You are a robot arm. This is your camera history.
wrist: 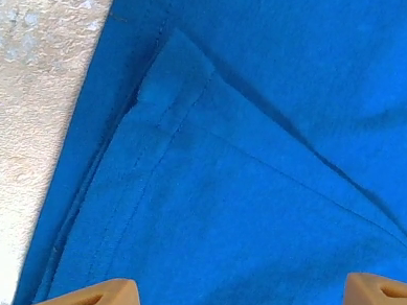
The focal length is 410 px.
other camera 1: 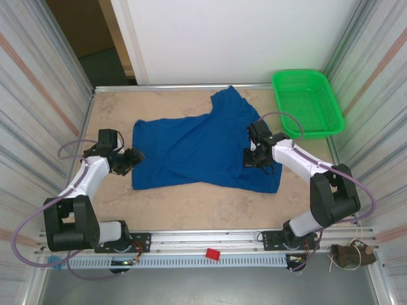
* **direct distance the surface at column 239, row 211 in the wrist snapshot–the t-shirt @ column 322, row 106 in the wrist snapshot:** 2.2 in.
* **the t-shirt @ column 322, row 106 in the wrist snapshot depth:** 6.7 in.
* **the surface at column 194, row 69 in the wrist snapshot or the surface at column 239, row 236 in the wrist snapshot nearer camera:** The surface at column 194, row 69 in the wrist snapshot.
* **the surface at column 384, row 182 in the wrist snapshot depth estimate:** 7.3 in.
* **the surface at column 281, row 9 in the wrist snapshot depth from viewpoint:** 6.1 in.
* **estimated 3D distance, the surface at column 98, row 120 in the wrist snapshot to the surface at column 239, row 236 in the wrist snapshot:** 2.9 in.
